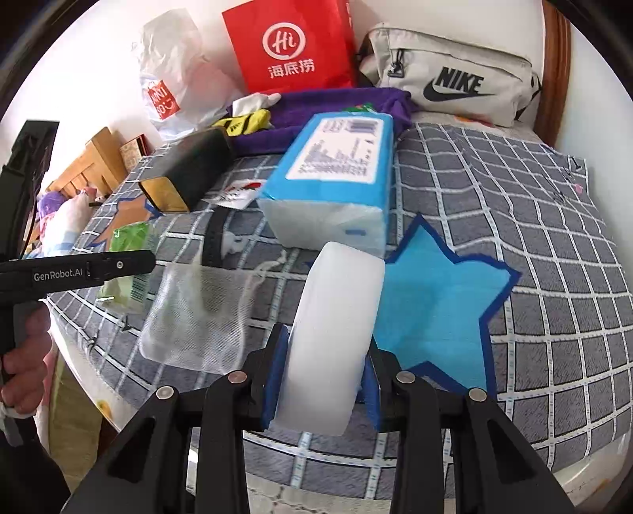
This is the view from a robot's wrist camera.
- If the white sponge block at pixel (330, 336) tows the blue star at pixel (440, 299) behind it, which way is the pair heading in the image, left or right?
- Left
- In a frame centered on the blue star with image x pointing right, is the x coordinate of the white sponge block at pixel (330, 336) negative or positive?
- Negative
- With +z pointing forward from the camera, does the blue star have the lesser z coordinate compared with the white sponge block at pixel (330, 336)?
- No
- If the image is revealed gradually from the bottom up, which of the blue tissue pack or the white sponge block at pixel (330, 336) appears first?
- The white sponge block
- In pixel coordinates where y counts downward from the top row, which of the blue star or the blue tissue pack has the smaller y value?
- The blue tissue pack
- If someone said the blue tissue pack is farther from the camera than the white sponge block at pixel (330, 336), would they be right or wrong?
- Right
